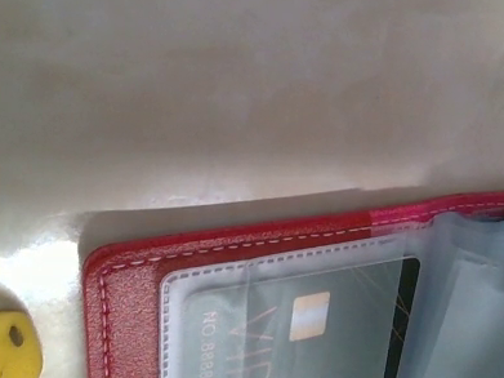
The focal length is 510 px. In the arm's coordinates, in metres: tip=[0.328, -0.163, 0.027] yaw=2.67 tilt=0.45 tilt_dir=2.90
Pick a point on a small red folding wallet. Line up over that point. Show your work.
Small red folding wallet: pixel (126, 272)
Going straight down, the gripper lands at: (249, 294)
Gap right in the image: about -0.023 m
Gap up in the image: about 0.011 m
Image right, in the arm's axes = (cos(yaw), sin(yaw)) = (cos(2.67), sin(2.67)) = (-0.891, 0.454)
Image up, in the arm's axes = (-sin(yaw), cos(yaw)) = (-0.454, -0.891)
Move = gap right * image right + gap up * image up = -0.023 * (-0.891, 0.454) + 0.011 * (-0.454, -0.891) = (0.015, -0.020) m
New position = tip + move = (0.328, -0.163) + (0.015, -0.020) = (0.343, -0.183) m
Length of the move = sqrt(0.015^2 + (-0.020)^2) = 0.025 m
Lined up before the move (within 0.02 m)? 0.025 >= 0.02, so no
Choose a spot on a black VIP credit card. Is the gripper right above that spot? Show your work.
Black VIP credit card: pixel (293, 359)
Going straight down, the gripper lands at: (249, 294)
Gap right in the image: about 0.010 m
Gap up in the image: about -0.020 m
Image right, in the arm's axes = (cos(yaw), sin(yaw)) = (cos(2.67), sin(2.67)) = (-0.891, 0.454)
Image up, in the arm's axes = (-sin(yaw), cos(yaw)) = (-0.454, -0.891)
Move = gap right * image right + gap up * image up = 0.010 * (-0.891, 0.454) + (-0.020) * (-0.454, -0.891) = (0.000, 0.022) m
New position = tip + move = (0.328, -0.163) + (0.000, 0.022) = (0.328, -0.141) m
Length of the move = sqrt(0.000^2 + 0.022^2) = 0.022 m
Lined up (within 0.02 m)? 0.022 >= 0.02, so no
